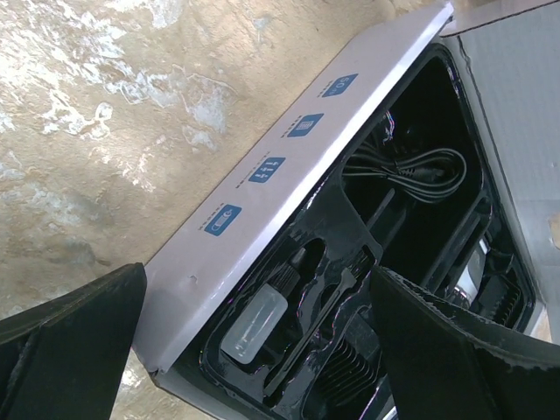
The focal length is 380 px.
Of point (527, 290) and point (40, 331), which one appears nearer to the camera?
point (40, 331)

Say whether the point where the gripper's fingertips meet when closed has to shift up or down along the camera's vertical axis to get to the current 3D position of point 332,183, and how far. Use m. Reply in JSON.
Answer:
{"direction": "up", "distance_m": 0.036}

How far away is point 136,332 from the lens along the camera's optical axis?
13.6 centimetres

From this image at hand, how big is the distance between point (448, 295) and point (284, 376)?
0.135 m

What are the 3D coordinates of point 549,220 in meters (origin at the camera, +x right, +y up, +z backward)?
(0.173, -0.007, -0.240)

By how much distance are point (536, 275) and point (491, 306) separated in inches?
1.70

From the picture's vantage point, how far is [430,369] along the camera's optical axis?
0.303ft

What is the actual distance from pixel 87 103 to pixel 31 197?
4.3 centimetres

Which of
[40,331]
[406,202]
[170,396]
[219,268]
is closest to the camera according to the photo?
[40,331]

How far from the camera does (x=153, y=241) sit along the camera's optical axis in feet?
0.575

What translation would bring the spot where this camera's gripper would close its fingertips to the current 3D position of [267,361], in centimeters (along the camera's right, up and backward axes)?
(0.4, -3.8, -0.8)

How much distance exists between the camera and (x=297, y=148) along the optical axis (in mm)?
165

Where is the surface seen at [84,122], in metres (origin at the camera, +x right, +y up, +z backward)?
(-0.079, 0.036, -0.151)

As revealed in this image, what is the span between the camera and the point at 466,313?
3.81 inches

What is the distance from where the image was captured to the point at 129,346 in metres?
0.131

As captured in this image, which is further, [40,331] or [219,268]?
[219,268]

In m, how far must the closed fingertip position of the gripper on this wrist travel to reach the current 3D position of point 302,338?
0.040

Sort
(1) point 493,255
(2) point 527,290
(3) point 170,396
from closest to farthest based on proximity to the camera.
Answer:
(3) point 170,396, (1) point 493,255, (2) point 527,290

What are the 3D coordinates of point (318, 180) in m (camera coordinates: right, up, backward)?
(0.015, 0.011, -0.148)

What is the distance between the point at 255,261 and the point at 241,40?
113 millimetres

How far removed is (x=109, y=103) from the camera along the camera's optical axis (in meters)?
0.155

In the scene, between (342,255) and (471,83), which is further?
(471,83)

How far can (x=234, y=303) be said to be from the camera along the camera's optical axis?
0.138 meters

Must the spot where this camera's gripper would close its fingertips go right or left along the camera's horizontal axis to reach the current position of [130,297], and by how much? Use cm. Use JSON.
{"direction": "left", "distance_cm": 4.3}

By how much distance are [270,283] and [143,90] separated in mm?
99

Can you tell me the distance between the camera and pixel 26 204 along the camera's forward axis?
0.472 feet

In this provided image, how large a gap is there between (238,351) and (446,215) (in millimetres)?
161
